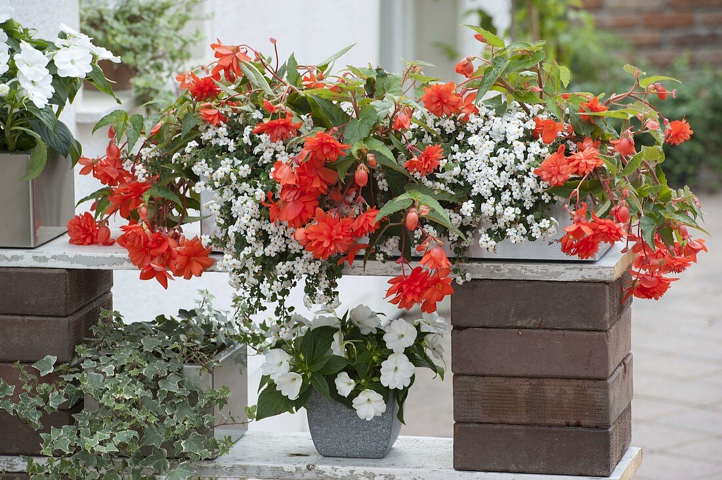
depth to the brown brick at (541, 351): 2.2 m
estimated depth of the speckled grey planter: 2.3 m
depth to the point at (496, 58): 2.1 m
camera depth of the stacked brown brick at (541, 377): 2.2 m
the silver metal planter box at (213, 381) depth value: 2.3 m
